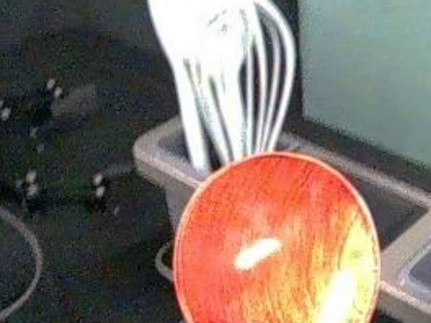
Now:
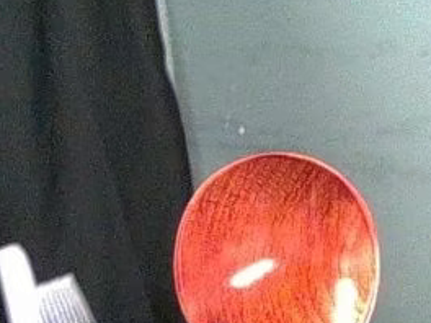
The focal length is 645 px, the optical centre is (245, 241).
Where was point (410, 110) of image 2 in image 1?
out of view
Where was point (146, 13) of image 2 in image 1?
out of view
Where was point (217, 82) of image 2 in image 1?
out of view
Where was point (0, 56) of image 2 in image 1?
out of view
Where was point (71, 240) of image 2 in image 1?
out of view
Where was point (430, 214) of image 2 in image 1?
out of view
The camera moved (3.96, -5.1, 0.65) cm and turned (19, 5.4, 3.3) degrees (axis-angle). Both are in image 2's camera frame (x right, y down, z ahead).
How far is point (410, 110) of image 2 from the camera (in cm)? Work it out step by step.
In image 1: out of view, so can't triangulate
Estimated depth ~ 73.7 cm
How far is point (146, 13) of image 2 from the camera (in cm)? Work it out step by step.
In image 1: out of view, so can't triangulate
Estimated depth ~ 87.0 cm
